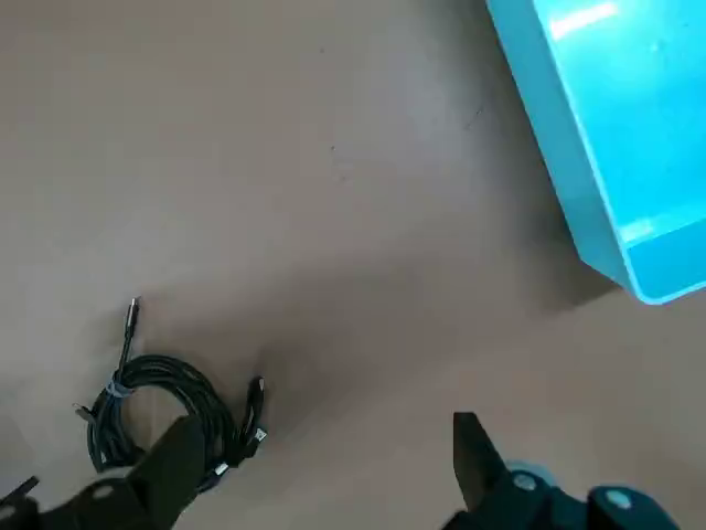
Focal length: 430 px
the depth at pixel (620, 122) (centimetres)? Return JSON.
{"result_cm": 35.9}
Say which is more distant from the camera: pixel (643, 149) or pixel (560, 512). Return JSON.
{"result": "pixel (643, 149)"}
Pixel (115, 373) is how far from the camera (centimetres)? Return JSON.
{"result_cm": 41.5}
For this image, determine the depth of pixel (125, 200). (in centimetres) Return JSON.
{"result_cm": 39.6}
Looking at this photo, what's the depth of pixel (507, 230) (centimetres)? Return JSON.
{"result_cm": 37.9}
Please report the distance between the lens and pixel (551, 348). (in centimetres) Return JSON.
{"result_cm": 39.4}
